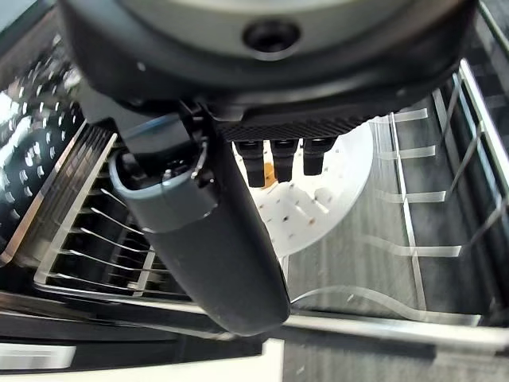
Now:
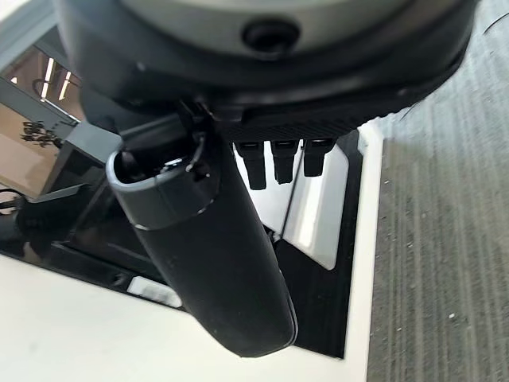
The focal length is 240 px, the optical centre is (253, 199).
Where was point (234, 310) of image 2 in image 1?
on the gripper
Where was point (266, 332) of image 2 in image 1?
on the gripper
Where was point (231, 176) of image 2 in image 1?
on the gripper
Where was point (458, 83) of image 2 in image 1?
hidden
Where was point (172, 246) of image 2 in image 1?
on the gripper
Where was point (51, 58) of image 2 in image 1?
out of view
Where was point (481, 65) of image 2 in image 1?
hidden
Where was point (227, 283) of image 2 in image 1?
on the gripper
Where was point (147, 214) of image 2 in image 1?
on the gripper
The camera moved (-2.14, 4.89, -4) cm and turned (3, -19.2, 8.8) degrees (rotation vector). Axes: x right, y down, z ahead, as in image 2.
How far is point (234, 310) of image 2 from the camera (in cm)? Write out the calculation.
Match in image 1: it moves with the camera, so can't triangulate
Depth ≈ 8.3 cm
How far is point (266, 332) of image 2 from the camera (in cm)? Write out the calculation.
Match in image 1: it moves with the camera, so can't triangulate
Depth ≈ 9.4 cm
